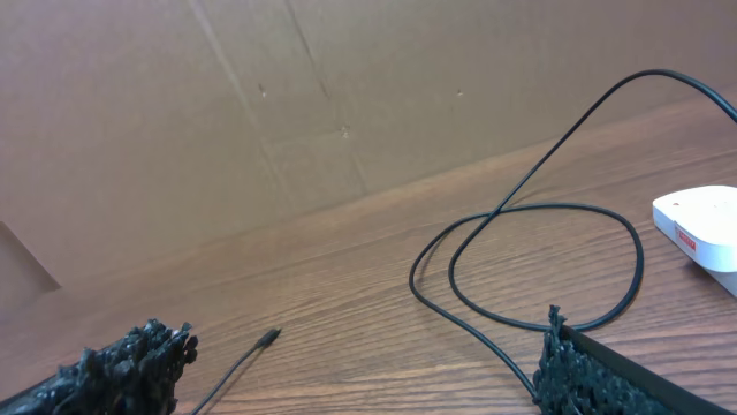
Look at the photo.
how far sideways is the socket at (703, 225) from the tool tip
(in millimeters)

right by 235 millimeters

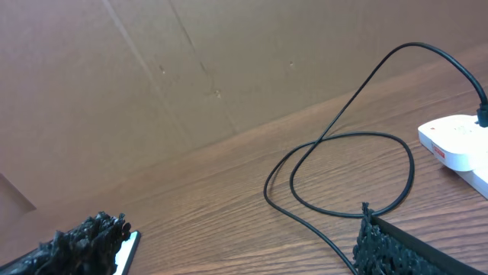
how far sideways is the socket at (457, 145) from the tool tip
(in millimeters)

right by 218 millimeters

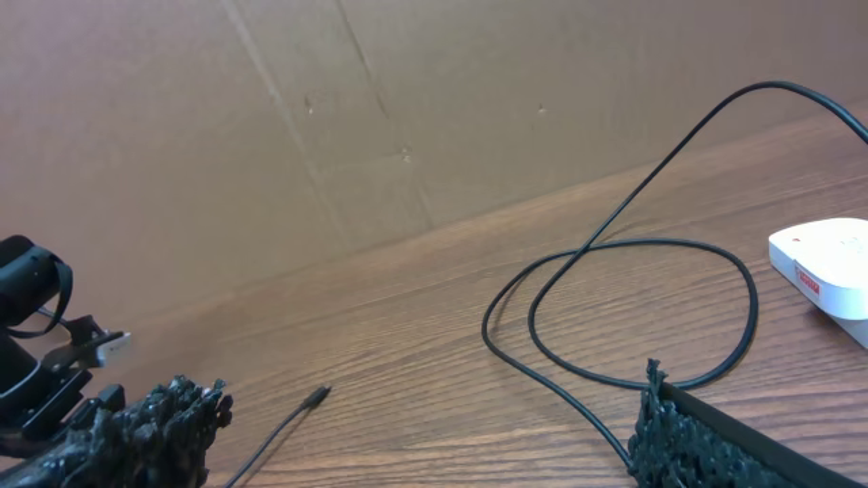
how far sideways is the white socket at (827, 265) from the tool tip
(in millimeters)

right by 235 millimeters

